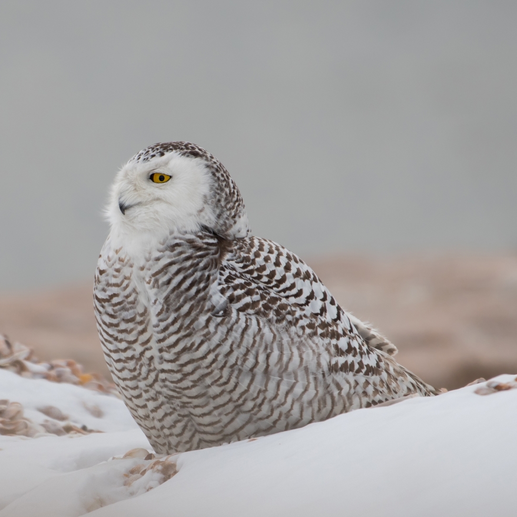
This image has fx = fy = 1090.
- Can you tell how far the snowy owl located at (x=222, y=316) is from the camera?
[1] 1.22 meters [2] 0.61 meters [3] 0.30 meters
- [1] 1.22 meters
- From the camera's viewpoint, is point (x=259, y=495) closer in than point (x=145, y=347)?
[1] No [2] Yes
- [2] Yes
- Please report the distance between the lens and point (x=128, y=171).
[1] 1.26 meters [2] 0.81 meters
- [1] 1.26 meters
- Please report the distance between the lens and point (x=231, y=342).
[1] 2.34 meters [2] 1.22 meters
- [2] 1.22 meters
